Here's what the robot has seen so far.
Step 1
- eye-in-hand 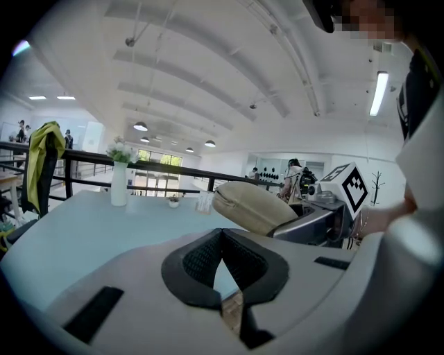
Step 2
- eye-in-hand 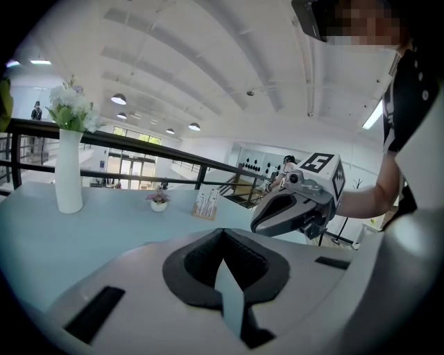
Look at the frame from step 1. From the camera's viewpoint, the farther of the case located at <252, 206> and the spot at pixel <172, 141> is the spot at pixel <172, 141>.
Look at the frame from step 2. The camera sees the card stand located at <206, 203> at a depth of 0.45 m.
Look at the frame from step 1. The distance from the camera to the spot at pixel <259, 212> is 0.13 m.
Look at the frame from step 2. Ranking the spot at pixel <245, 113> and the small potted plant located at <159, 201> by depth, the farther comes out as the spot at pixel <245, 113>.
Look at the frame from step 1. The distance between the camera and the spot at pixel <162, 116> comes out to 4.40 m.
